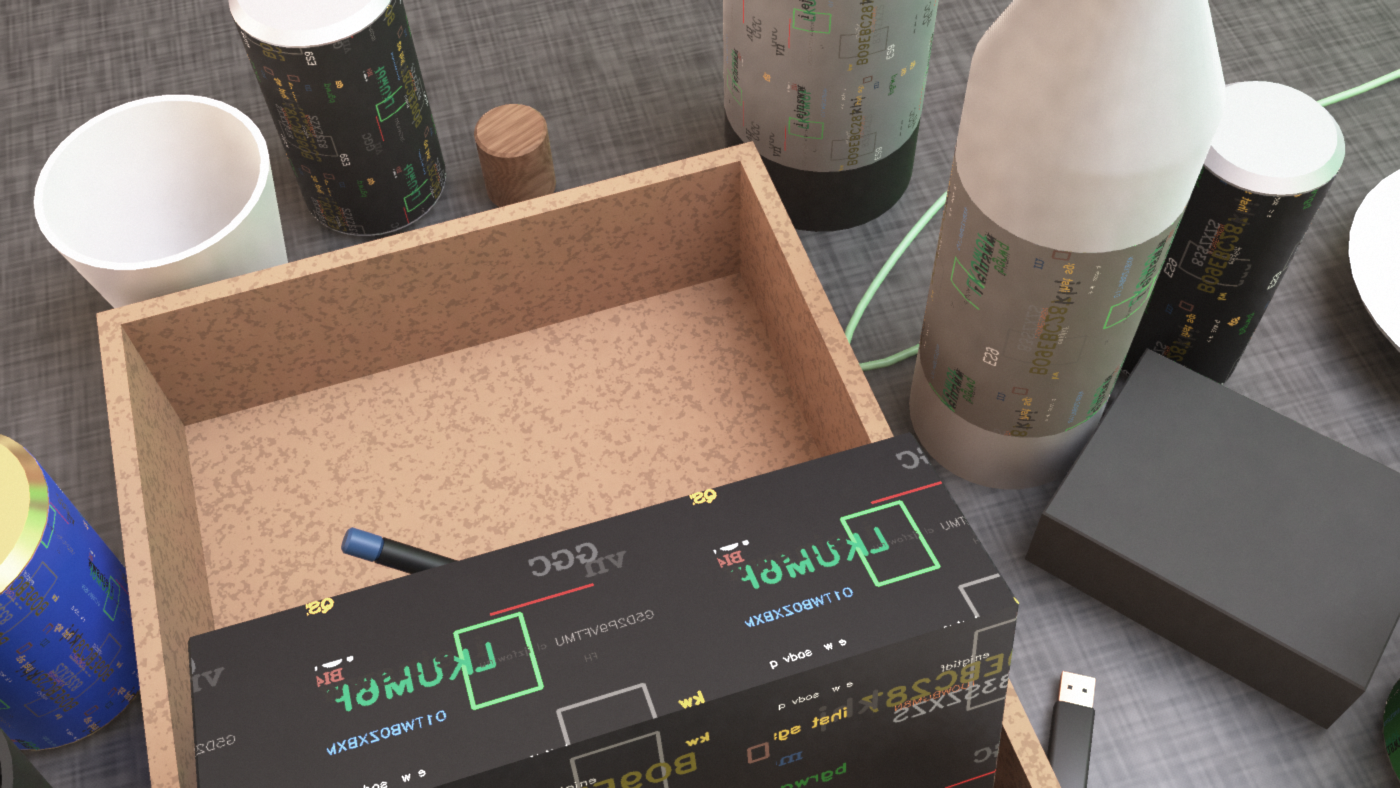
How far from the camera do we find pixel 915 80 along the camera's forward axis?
583mm

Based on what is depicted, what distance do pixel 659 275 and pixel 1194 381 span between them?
0.727ft

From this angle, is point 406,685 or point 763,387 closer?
point 406,685

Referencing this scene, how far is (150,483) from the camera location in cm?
50.0

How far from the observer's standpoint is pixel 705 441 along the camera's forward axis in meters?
0.575

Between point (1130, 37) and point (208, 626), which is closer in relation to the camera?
point (1130, 37)

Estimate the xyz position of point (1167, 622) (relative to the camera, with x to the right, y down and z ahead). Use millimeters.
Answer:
(171, 84, 517)

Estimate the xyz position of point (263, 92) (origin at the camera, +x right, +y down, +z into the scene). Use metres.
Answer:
(-0.180, -0.124, 0.582)

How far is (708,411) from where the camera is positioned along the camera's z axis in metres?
0.583

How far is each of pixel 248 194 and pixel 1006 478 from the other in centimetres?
33.5

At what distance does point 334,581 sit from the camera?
1.786 ft

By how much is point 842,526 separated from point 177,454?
1.041 feet

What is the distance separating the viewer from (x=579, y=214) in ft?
1.827

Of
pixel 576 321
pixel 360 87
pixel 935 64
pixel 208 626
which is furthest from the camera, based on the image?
pixel 935 64

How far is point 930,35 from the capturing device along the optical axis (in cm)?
57.3

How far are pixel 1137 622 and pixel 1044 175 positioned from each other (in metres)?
0.199

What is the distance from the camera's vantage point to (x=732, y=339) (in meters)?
0.602
